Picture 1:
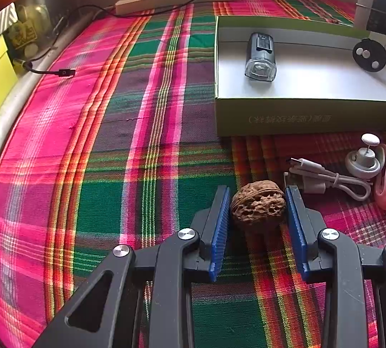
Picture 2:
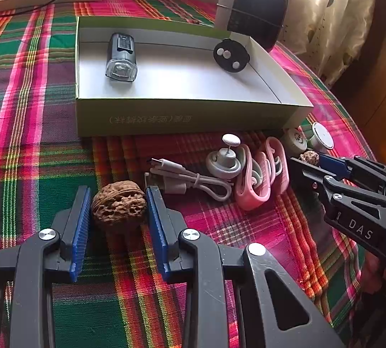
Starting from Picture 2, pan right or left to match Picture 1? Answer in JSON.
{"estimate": "left"}
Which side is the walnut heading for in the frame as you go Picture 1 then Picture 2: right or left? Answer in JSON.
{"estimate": "left"}
